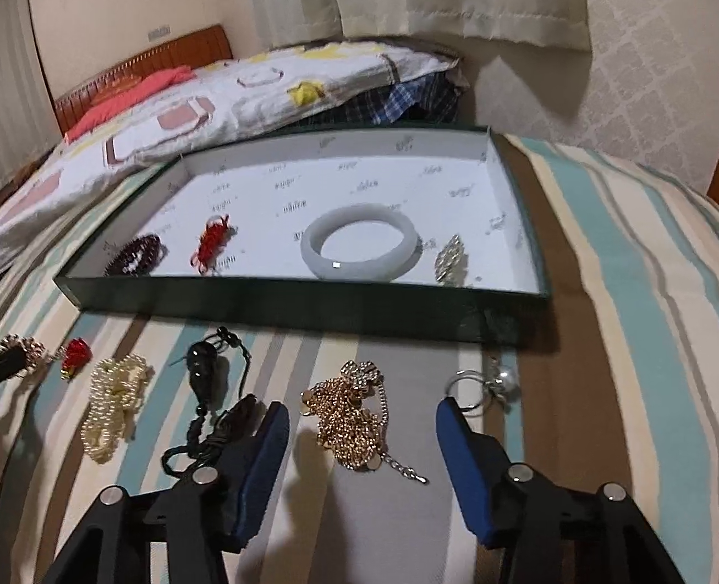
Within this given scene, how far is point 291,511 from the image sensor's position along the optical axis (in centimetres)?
10.4

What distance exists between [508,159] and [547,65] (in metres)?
0.604

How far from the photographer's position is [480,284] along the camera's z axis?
0.172 meters

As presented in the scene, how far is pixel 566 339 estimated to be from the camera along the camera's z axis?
0.463ft

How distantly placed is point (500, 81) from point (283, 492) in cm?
97.9

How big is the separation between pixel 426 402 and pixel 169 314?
0.155 m

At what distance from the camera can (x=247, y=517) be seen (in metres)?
0.057

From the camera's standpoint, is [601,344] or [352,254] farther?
[352,254]

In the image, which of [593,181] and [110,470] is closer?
[110,470]

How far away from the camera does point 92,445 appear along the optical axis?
12.0 centimetres

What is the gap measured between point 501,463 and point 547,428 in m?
0.060

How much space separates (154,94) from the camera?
149.7 cm

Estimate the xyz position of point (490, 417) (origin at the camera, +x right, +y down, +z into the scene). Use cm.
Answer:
(5.3, 5.0, 12.1)

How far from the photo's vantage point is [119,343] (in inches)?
6.91

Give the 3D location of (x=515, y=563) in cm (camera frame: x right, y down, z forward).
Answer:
(2.8, 4.7, 4.0)

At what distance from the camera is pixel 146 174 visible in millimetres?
435

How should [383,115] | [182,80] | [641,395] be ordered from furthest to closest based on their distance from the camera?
[182,80] → [383,115] → [641,395]

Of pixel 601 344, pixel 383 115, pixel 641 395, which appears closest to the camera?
pixel 641 395

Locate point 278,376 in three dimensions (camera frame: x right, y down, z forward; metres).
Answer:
(-0.037, 0.038, 0.148)

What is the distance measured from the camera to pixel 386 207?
0.724ft

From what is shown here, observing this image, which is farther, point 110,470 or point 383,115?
point 383,115

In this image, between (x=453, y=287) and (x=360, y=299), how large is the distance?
3.9 centimetres

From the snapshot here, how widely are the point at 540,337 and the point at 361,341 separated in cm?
8.7
